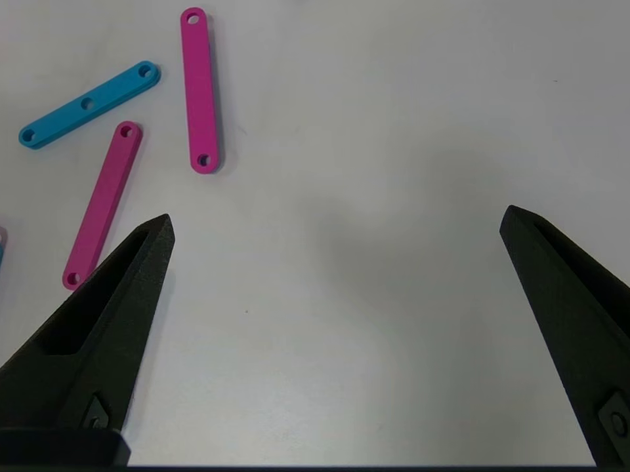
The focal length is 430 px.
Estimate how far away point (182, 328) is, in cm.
29.0
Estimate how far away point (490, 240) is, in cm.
27.9
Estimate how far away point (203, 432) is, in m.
0.276
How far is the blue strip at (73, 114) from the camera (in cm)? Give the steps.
True span ≈ 12.0 cm
Endpoints: (21, 144), (158, 67)
Apparent span = sqrt((158 - 21)^2 + (144 - 67)^2) = 157 px
Depth = focal length * true span / apparent span = 430 * 12.0 / 157 = 32.9 cm
